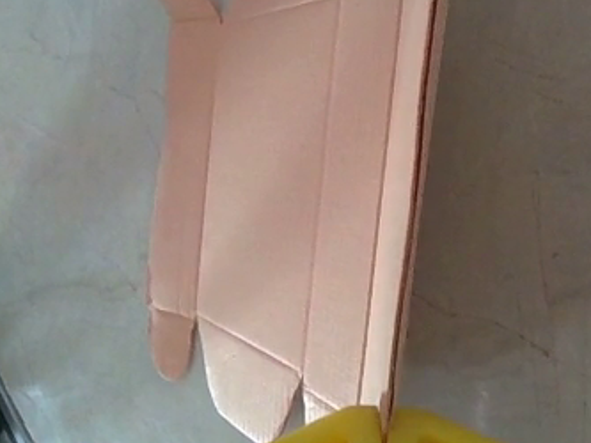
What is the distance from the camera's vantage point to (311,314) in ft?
0.895

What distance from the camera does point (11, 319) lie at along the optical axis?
495mm

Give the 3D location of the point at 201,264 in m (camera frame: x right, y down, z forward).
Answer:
(-0.044, 0.020, 0.342)

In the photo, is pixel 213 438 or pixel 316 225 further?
pixel 213 438

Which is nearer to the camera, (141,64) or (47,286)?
(141,64)

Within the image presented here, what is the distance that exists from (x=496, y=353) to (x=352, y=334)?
0.051 meters

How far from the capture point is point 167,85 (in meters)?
0.365

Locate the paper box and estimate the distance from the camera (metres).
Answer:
(277, 163), 0.293 metres

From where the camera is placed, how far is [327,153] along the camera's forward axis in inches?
10.50

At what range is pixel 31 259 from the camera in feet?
1.555

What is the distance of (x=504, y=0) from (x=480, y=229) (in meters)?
0.078

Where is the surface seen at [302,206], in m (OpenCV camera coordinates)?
(0.003, -0.006, 0.279)

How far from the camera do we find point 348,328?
251 mm

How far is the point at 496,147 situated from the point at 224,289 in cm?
15.0

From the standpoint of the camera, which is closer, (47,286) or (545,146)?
(545,146)

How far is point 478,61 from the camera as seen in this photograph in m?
0.234

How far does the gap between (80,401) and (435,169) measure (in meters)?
0.279

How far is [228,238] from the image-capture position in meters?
0.324
